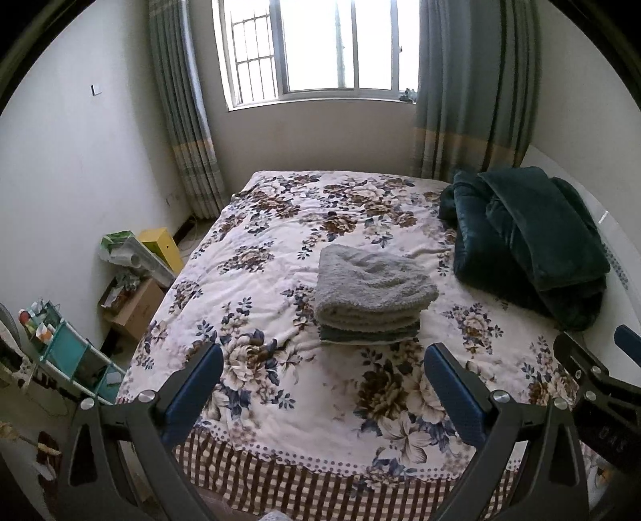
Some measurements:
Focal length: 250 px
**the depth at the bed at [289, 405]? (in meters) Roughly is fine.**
approx. 0.59 metres

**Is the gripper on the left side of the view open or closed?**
The gripper on the left is open.

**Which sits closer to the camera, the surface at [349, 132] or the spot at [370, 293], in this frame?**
the spot at [370, 293]

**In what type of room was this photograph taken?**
A bedroom

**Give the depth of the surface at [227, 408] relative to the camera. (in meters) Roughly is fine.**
approx. 0.58 metres

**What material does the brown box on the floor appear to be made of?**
The brown box appears to be made of cardboard.

